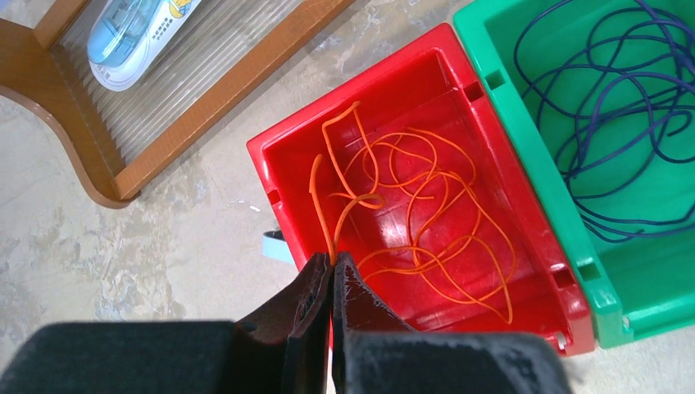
* **distance from camera to point column 341, row 263:** 124 millimeters
* **point column 10, row 206 z distance from camera:** 391 millimeters
* **true distance point column 218, row 54 to point column 25, row 320:** 382 millimeters
* **point column 25, row 320 depth estimate:** 395 millimeters
* **point column 288, row 19 minus point column 636, row 250 depth:** 40 millimeters
* **nearest to cam (point column 442, row 258|point column 218, row 54):** point column 442, row 258
